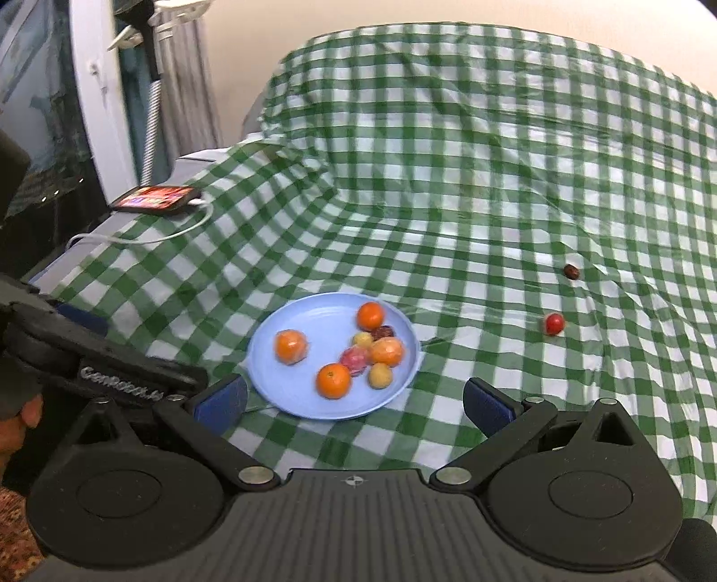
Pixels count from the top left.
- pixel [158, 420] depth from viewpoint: 7 centimetres
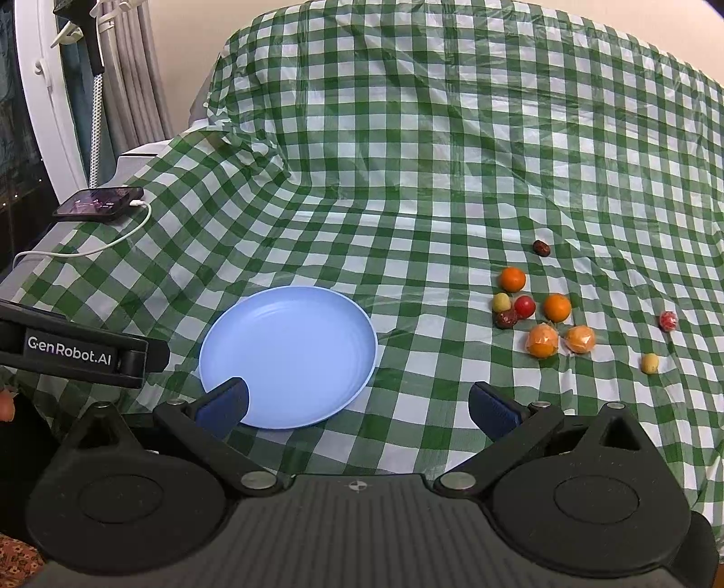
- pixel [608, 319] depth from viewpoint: 38 centimetres
